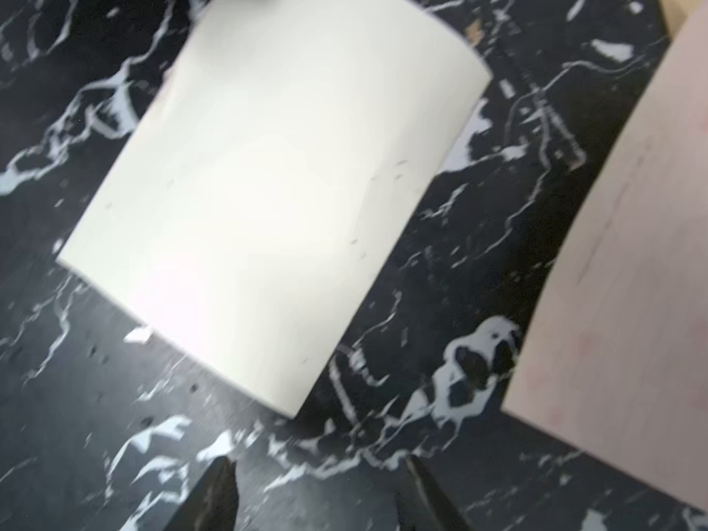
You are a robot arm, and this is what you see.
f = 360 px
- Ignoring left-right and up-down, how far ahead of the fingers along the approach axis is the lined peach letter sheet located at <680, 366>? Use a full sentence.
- The fingertips would draw level with the lined peach letter sheet located at <680, 366> after a forward move of 0.042 m.
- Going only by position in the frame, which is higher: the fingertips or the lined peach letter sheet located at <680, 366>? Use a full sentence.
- The lined peach letter sheet located at <680, 366> is higher in the frame.
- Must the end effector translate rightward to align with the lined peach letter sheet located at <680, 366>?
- yep
